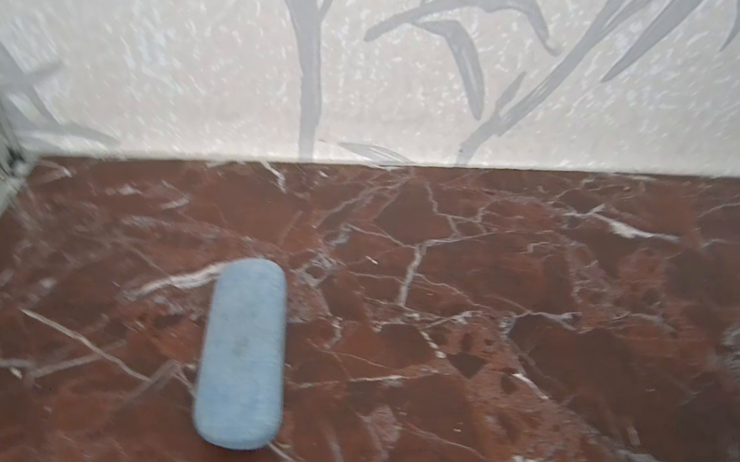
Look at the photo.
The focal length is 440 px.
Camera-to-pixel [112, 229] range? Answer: Approximately 421 mm.
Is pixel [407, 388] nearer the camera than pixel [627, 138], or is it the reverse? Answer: Closer: pixel [407, 388]
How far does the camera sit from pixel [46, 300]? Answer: I'd say 344 mm.
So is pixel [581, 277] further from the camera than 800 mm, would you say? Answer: No
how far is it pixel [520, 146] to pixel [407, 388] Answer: ~383 mm
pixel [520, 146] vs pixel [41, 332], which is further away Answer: Pixel [520, 146] is further away.
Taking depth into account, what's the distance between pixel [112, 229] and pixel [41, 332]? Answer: Roughly 129 mm in a straight line.
